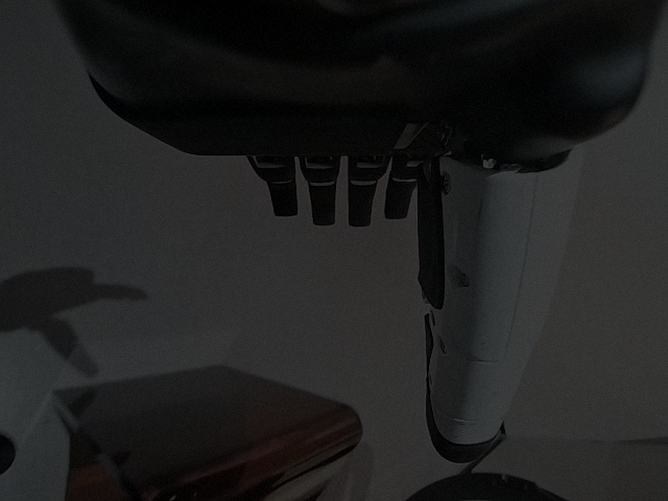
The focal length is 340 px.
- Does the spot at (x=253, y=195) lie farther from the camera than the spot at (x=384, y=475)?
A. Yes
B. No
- B
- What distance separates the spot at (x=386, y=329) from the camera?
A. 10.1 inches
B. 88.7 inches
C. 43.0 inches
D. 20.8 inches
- C
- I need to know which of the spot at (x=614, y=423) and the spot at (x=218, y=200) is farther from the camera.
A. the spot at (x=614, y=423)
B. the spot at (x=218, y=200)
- A
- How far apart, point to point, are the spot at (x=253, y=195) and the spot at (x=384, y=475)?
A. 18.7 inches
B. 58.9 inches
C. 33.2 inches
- C
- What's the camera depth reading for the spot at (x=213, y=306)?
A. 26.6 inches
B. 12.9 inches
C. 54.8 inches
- A
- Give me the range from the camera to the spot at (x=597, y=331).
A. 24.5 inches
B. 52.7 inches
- B
